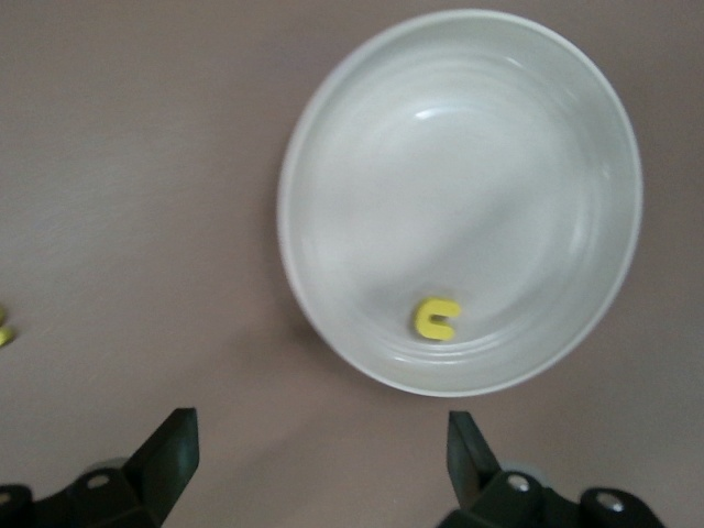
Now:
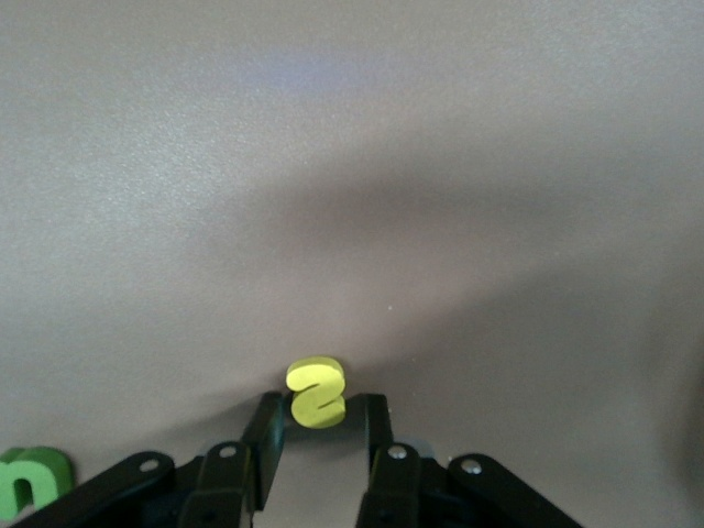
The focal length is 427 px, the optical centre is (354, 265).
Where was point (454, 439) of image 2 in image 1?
[106, 342]
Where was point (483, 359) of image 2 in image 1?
[101, 280]
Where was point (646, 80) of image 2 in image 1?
[132, 65]
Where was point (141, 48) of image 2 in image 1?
out of view
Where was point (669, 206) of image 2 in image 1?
[186, 144]
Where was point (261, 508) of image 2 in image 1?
on the gripper
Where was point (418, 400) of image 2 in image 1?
[67, 321]
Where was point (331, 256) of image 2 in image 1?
out of view
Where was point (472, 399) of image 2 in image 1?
[106, 311]
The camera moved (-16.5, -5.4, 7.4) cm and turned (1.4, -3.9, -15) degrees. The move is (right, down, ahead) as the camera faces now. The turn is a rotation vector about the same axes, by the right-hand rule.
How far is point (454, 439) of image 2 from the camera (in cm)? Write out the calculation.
In image 1: (106, 342)
Lens distortion: small
Without the rotation = (106, 342) rotated by (-1.4, 3.9, 15) degrees = (130, 289)
Shift in x = 130 - 454 = -324 px
Pixels from centre = 130 - 354 = -224 px
Depth = (focal length * move right - pixels from centre * move ahead) / shift = (427 * (-16.5) - (-224) * 7.4) / (-324) = (-7045.5 - (-1657.6)) / (-324) = -5387.9 / (-324) = 16.6 cm
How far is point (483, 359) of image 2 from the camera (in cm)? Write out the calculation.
In image 1: (101, 280)
Lens distortion: small
Without the rotation = (101, 280) rotated by (-1.4, 3.9, 15) degrees = (142, 230)
Shift in x = 142 - 483 = -341 px
Pixels from centre = 142 - 354 = -212 px
Depth = (focal length * move right - pixels from centre * move ahead) / shift = (427 * (-16.5) - (-212) * 7.4) / (-341) = (-7045.5 - (-1568.8)) / (-341) = -5476.7 / (-341) = 16.1 cm
